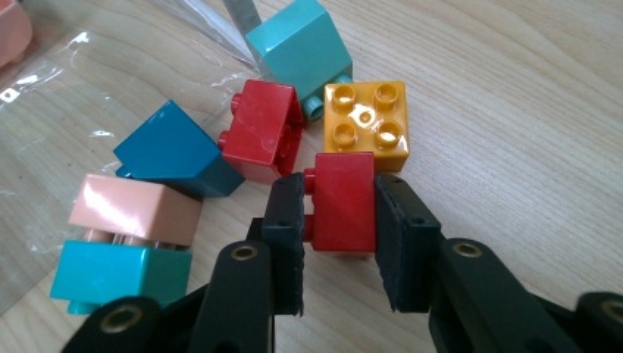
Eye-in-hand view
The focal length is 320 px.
is the teal brick near (116, 272) behind the table near (515, 133) depth-wise
Answer yes or no.
Answer:
no
What's the distance between the red brick near (343, 200) and the surface at (109, 74)?
Answer:
15.1 centimetres
How far is the red brick near (343, 200) from where the picture was taken?
Answer:
8.5 centimetres
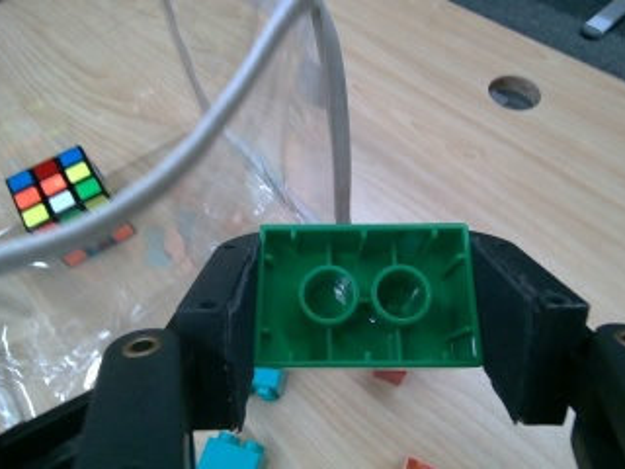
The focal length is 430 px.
is the surface at (584, 219) behind the green brick near (368, 298) depth-wise
Answer yes or no.
Answer:
yes
What's the distance between the green brick near (368, 298) and the colour cube near (55, 190)?
Answer:
28.5 centimetres
How far is the surface at (180, 374) from where the picture was taken?
Answer:
6.2 centimetres
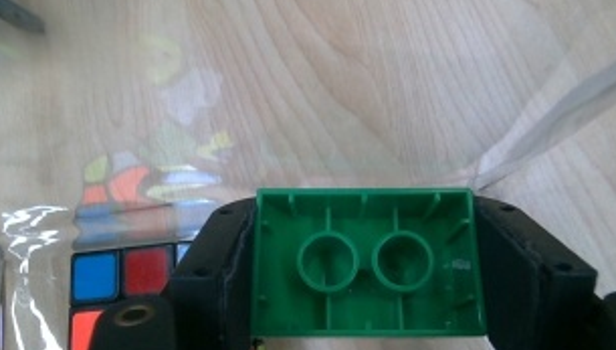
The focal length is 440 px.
is the puzzle cube near (116, 286) behind the surface at (112, 185) depth-wise
Answer yes or no.
Answer:
no
What's the distance between the surface at (85, 183) and the surface at (463, 122)?
Answer:
19.0 centimetres
How far is the green building brick near (368, 261) from where the picture was taken?
Answer:
9.7 centimetres
